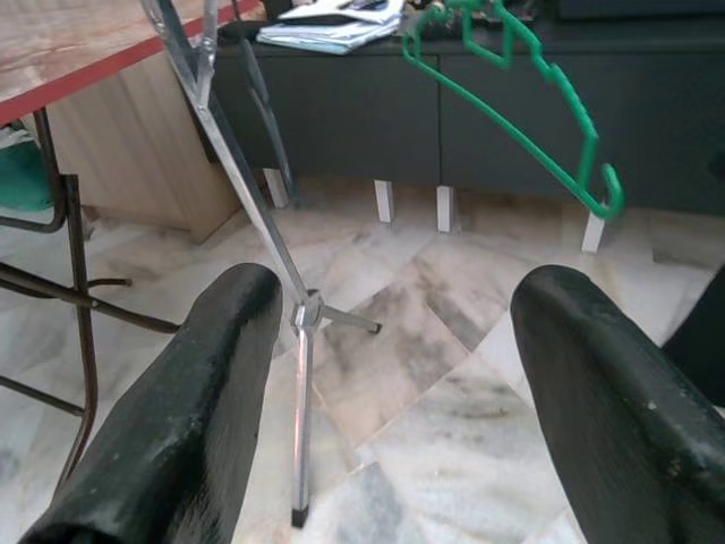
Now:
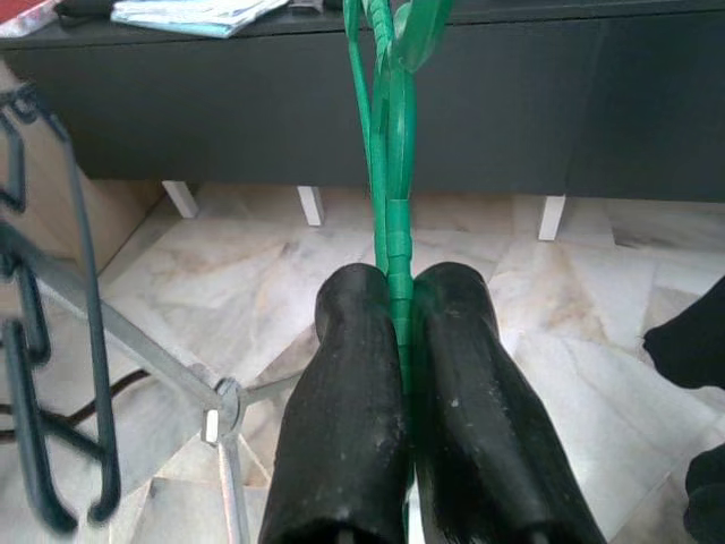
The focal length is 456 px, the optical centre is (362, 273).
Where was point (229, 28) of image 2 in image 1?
[345, 47]
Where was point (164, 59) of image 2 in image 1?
[291, 69]
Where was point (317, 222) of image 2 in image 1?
[387, 219]
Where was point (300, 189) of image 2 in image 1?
[377, 190]
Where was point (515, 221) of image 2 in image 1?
[563, 235]
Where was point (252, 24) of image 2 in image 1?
[363, 46]
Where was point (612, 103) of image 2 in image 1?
[646, 124]
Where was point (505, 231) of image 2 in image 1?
[552, 242]
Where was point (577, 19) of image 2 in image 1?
[617, 54]
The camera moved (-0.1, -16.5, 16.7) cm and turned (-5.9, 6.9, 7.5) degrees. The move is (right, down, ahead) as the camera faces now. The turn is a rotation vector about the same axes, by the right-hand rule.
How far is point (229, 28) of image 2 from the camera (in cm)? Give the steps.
Same point in image 1: (345, 47)
Lens distortion: small
With the camera's turn undone = (345, 47) rotated by (5.9, -6.9, -7.5) degrees = (252, -11)
Parallax in y = -11 − 28 = -39 px
Pixels from centre = -11 − 273 = -284 px
Depth = (focal length × move down − pixels from centre × move ahead) / parallax = (456 × (-16.5) − (-284) × 16.7) / (-39) = (-7524 − (-4742.8)) / (-39) = -2781.2 / (-39) = 71.3 cm
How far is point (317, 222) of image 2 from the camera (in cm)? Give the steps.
Same point in image 1: (387, 219)
Lens distortion: small
With the camera's turn undone = (387, 219) rotated by (5.9, -6.9, -7.5) degrees = (322, 171)
Parallax in y = 171 − 222 = -51 px
Pixels from centre = 171 − 273 = -102 px
Depth = (focal length × move down − pixels from centre × move ahead) / parallax = (456 × (-16.5) − (-102) × 16.7) / (-51) = (-7524 − (-1703.4)) / (-51) = -5820.6 / (-51) = 114.1 cm
